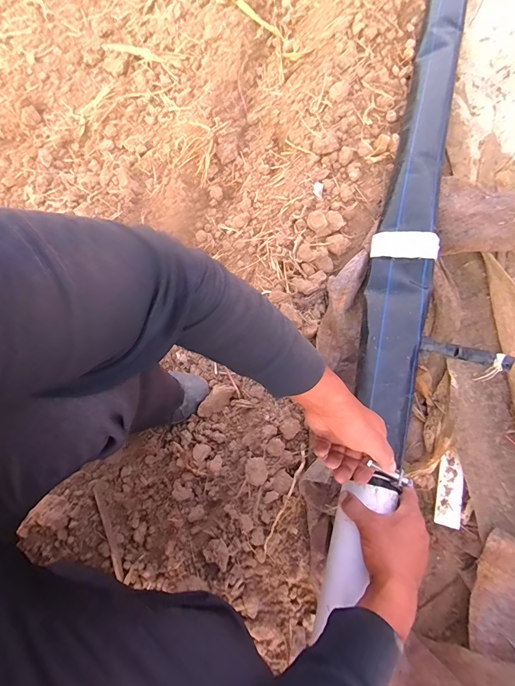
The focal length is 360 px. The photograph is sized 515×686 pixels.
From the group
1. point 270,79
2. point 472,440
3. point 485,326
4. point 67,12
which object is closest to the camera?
point 472,440

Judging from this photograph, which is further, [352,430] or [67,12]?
[67,12]

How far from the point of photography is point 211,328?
1.036 feet

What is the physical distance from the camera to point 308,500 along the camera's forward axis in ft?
1.937

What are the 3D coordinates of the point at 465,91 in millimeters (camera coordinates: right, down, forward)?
(528, -642, 914)

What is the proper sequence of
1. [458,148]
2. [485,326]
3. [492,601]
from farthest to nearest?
[458,148] > [485,326] > [492,601]

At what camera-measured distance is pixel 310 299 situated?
719 millimetres

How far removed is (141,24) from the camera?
1.139m

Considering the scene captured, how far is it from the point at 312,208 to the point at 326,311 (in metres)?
0.237

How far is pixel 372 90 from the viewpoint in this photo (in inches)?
36.92

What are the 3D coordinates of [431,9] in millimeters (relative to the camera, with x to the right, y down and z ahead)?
(484, -929, 998)

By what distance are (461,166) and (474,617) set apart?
2.810 ft

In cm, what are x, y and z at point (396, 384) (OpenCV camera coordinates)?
(21.2, 6.3, 54.9)

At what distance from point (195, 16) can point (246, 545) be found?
1397 millimetres

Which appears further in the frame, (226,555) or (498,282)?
(498,282)

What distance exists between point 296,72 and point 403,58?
0.295 metres

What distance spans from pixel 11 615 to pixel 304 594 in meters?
0.405

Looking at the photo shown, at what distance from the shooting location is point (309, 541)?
1.916 feet

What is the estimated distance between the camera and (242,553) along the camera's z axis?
57.0 cm

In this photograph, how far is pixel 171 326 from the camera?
11.27 inches

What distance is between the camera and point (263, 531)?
0.570 metres

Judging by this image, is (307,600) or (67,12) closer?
(307,600)

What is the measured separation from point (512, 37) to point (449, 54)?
244 millimetres
